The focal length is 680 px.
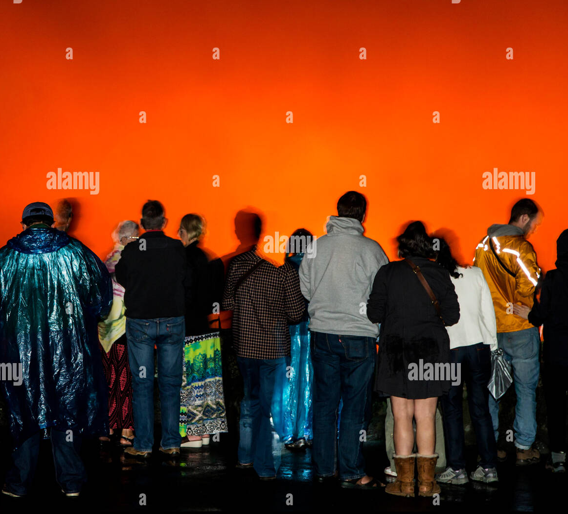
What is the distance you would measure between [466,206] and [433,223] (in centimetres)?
32

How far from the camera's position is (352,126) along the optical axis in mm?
5928

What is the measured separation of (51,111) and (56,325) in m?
2.86

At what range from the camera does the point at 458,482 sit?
3883 mm

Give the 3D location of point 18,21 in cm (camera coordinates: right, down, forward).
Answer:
(-225, -199, 586)

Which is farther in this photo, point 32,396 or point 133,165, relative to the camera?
point 133,165

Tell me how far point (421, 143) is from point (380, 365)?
110 inches

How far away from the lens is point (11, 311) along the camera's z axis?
3.59 m

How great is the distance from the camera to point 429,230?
5.82 m

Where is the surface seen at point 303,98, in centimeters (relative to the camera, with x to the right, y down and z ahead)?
(17, -137, 594)

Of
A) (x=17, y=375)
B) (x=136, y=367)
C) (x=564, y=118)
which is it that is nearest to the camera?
(x=17, y=375)

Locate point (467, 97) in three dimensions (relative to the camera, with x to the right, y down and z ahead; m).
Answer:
(1.58, -1.37, 5.89)

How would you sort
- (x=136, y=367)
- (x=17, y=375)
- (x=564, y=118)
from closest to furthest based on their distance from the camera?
(x=17, y=375)
(x=136, y=367)
(x=564, y=118)

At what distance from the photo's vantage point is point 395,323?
3.61m

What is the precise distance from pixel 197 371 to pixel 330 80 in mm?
2782

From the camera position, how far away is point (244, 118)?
5.94m

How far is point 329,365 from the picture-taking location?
151 inches

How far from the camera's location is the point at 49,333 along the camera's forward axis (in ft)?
11.8

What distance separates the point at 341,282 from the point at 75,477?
1787 millimetres

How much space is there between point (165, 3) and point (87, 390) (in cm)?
367

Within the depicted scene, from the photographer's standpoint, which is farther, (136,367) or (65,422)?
(136,367)

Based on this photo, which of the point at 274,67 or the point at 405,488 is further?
the point at 274,67

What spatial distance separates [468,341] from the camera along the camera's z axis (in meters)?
3.80
